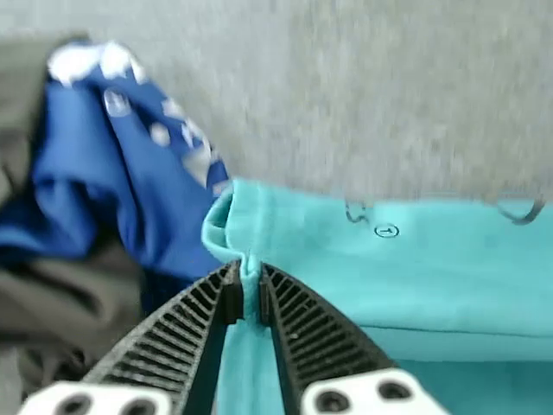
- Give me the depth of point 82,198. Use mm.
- Depth: 181 mm.
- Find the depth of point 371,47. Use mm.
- The camera is 251 mm from point 371,47.
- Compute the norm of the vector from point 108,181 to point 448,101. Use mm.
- About 196 mm.
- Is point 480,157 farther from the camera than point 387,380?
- yes
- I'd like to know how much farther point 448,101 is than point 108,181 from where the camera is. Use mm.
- Close to 59 mm.
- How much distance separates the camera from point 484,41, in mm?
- 247 mm from the camera.
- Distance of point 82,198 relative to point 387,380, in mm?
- Approximately 155 mm.
